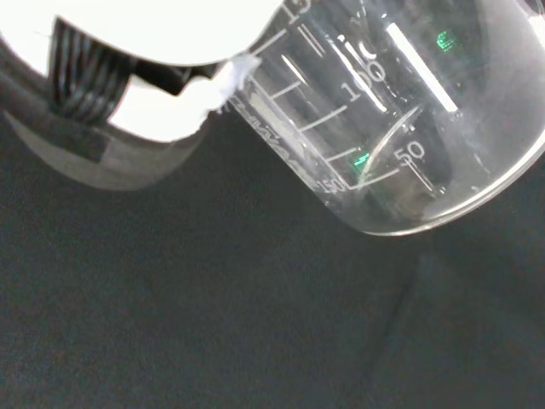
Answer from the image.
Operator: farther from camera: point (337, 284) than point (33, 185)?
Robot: Yep
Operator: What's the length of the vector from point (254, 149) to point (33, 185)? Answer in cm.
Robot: 11 centimetres
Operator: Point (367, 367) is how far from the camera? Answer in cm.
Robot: 30 centimetres
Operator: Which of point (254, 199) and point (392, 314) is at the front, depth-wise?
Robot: Point (254, 199)
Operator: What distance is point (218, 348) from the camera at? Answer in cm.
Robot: 26 centimetres
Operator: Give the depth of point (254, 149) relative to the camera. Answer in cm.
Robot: 27 centimetres
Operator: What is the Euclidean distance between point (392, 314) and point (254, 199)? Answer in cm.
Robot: 12 centimetres
